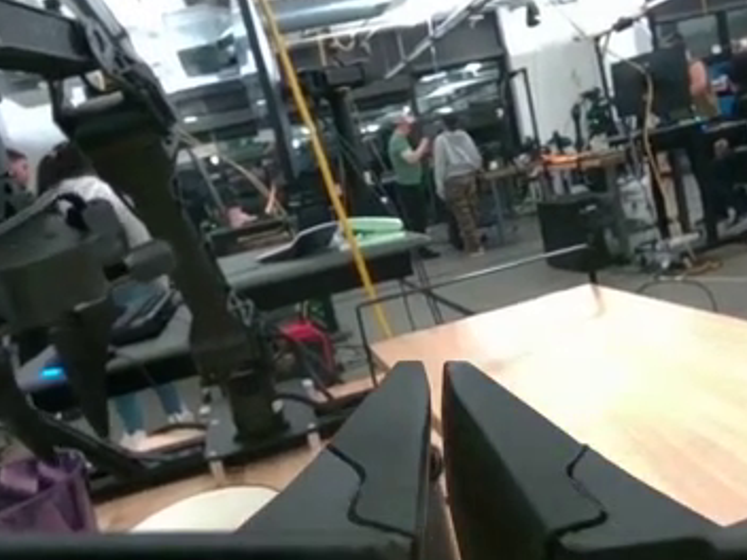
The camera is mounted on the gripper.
Is it a move to the right to line the TCP up with the purple tumbler? Answer yes or no. no
How far in front of the end effector tip, along its axis, is the purple tumbler, in meters? Reply in plain English. Along the gripper's pointing direction, the purple tumbler lies ahead of the fingertips by 0.185 m.
Which way, up or down in the wrist camera picture, should the jaws move so they point straight at the purple tumbler? Reply in plain English. Aiming the end effector at the purple tumbler requires, in the camera image, a move down.
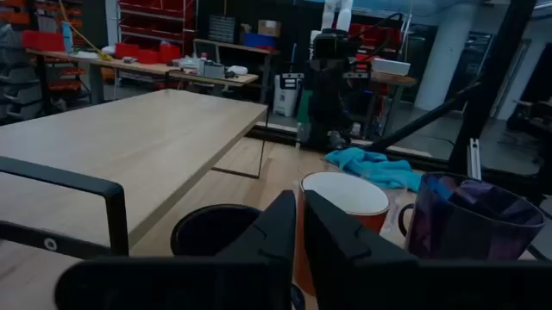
Is it a move to the right to line the TCP up with the dark mug @ x=474, y=222? Answer yes or no. yes
How far in front of the end effector tip, along its axis, is the dark mug @ x=474, y=222, in meters? Reply in plain English. Along the gripper's pointing direction, the dark mug @ x=474, y=222 lies ahead of the fingertips by 0.088 m.
Which way, up or down in the wrist camera picture, should the jaws move so they point straight at the dark mug @ x=474, y=222? Reply in plain English. Aiming the end effector at the dark mug @ x=474, y=222 requires, in the camera image, a move down.
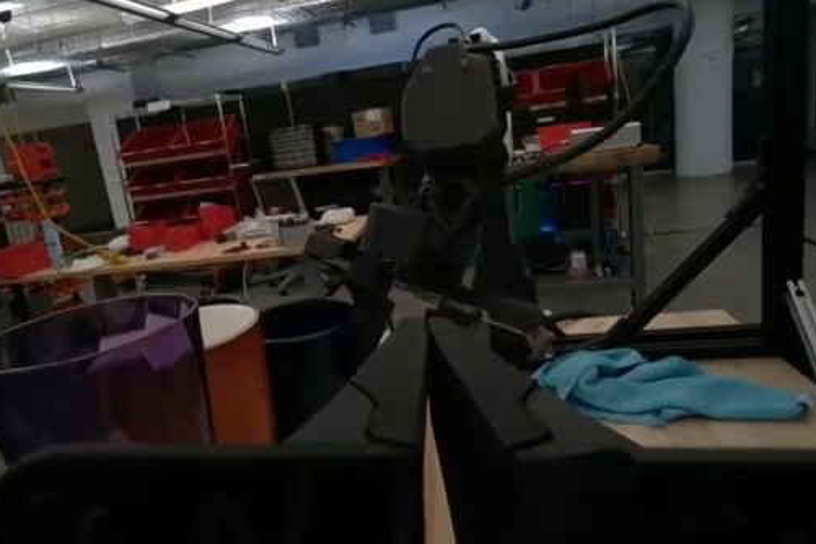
Is it a move to the right to line the TCP up with the purple tumbler? Answer yes or no. no
How far in front of the end effector tip, along its axis, is the purple tumbler, in meters? Reply in plain English. Along the gripper's pointing direction, the purple tumbler lies ahead of the fingertips by 0.067 m.
Which way, up or down in the wrist camera picture, should the jaws move so they point straight at the purple tumbler? Reply in plain English. Aiming the end effector at the purple tumbler requires, in the camera image, a move down.
